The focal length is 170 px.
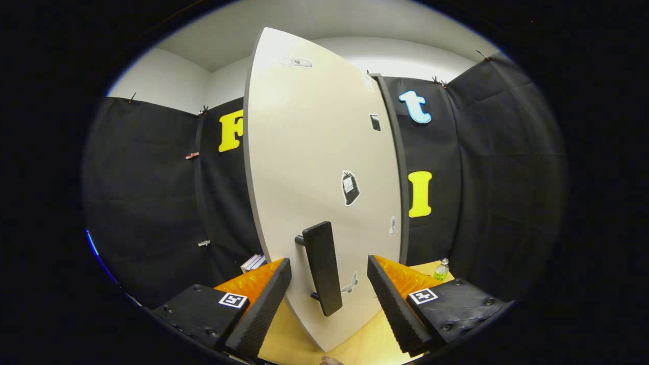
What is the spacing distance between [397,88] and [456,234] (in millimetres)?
1211

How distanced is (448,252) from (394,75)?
4.942 ft

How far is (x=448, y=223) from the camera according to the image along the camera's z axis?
874 mm

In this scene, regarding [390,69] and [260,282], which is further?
[390,69]

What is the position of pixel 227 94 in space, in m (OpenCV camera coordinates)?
(-0.674, -0.710, 0.868)

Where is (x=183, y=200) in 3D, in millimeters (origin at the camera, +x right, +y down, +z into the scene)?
(-885, 117, 771)

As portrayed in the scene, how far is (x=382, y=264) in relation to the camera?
11.7 centimetres

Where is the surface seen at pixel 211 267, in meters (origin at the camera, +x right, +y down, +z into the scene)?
(-0.794, 0.670, 0.831)

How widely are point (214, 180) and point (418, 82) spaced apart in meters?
1.54

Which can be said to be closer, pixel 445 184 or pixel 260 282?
pixel 260 282

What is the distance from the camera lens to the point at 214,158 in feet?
2.90

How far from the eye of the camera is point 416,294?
6.2cm

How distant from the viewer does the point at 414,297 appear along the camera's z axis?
0.06 m

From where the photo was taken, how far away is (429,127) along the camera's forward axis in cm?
84.1

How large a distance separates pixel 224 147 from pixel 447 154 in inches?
53.87

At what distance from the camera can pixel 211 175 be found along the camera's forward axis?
2.919ft

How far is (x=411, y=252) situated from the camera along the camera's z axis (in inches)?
36.30

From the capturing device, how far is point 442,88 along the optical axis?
0.80 meters

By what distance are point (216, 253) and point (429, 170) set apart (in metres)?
1.53

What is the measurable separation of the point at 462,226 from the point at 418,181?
514mm
